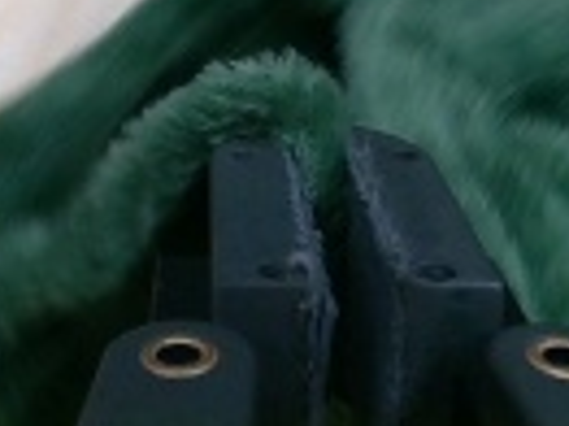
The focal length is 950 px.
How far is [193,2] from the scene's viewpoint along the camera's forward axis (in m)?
0.163

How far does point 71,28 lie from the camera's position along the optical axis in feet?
0.915

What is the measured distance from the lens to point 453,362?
7.6 centimetres

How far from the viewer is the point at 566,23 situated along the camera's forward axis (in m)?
0.166

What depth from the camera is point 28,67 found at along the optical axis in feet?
0.882

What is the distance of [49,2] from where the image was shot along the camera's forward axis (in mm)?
285

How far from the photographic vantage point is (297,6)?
167 mm

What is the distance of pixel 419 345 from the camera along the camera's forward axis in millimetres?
76
